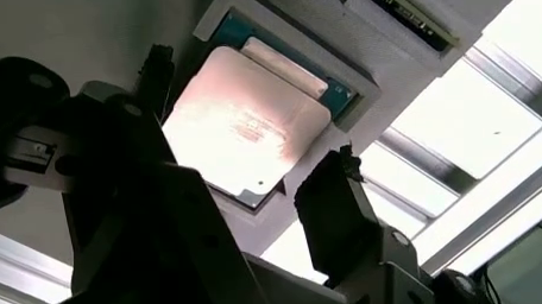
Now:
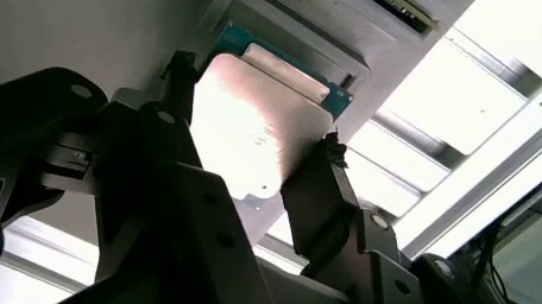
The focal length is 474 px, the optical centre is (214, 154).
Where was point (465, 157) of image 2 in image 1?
[476, 181]
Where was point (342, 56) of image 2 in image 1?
[349, 71]
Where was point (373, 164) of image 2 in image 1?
[379, 188]
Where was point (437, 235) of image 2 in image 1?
[442, 263]
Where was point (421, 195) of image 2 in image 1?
[428, 221]
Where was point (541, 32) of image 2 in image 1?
out of view
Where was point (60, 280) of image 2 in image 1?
[38, 297]
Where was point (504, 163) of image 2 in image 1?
[517, 190]
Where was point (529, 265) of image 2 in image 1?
[523, 277]
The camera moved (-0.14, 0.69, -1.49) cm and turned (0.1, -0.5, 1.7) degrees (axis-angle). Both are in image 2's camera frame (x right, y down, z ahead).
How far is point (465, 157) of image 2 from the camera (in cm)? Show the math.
Same point in image 1: (476, 181)
Lens distortion: small
Corrected for the turn = (476, 181) rotated by (-0.1, 0.5, -1.7) degrees = (482, 174)
Shift in x = 482 − 465 = 17 px
Pixels from centre = 482 − 214 = 268 px
Depth = (focal length × move right − pixels from centre × move ahead) / shift = (474 × (-0.14) − 268 × (-1.49)) / 17 = (-66.36 − (-399.32)) / 17 = 332.96 / 17 = 19.6 cm
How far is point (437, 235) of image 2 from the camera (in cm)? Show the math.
Same point in image 1: (442, 263)
Lens distortion: small
Corrected for the turn = (442, 263) rotated by (-0.1, 0.5, -1.7) degrees = (450, 257)
Shift in y = 257 − 235 = 22 px
Pixels from centre = 257 − 154 = 103 px
Depth = (focal length × move down − pixels from centre × move ahead) / shift = (474 × 0.69 − 103 × (-1.49)) / 22 = (327.06 − (-153.47)) / 22 = 480.53 / 22 = 21.8 cm
